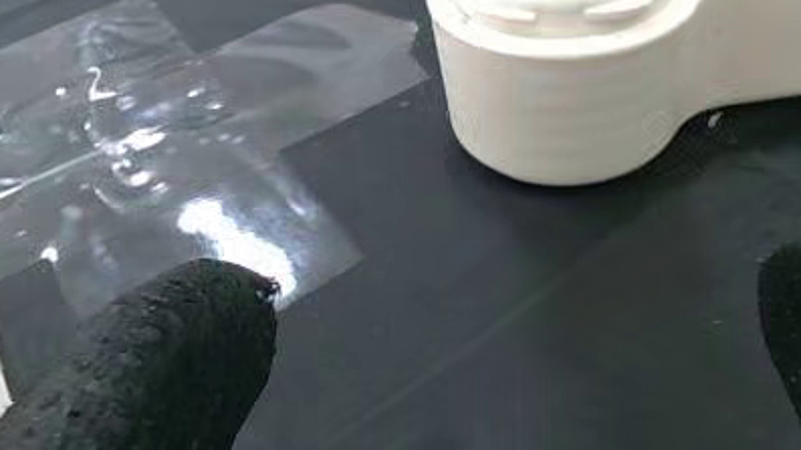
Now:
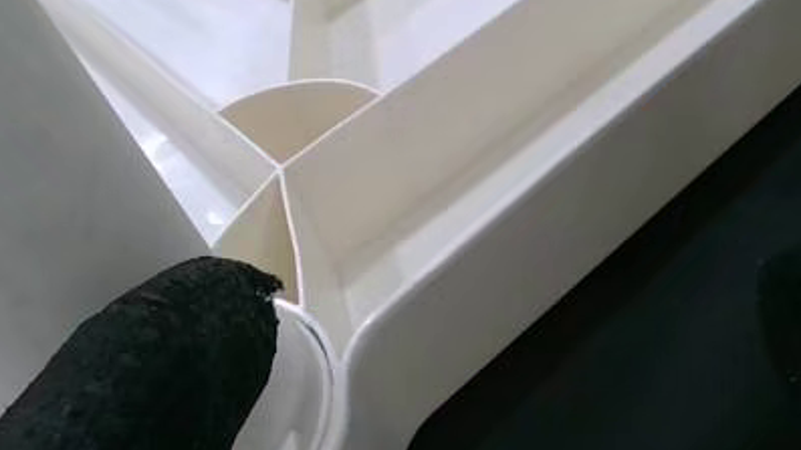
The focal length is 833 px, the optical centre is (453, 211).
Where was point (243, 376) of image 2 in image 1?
on the gripper
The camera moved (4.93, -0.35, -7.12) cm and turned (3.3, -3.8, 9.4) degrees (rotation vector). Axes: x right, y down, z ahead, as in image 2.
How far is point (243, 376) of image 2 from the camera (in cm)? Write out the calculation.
Same point in image 1: it moves with the camera, so can't triangulate
Estimated depth ≈ 8.9 cm
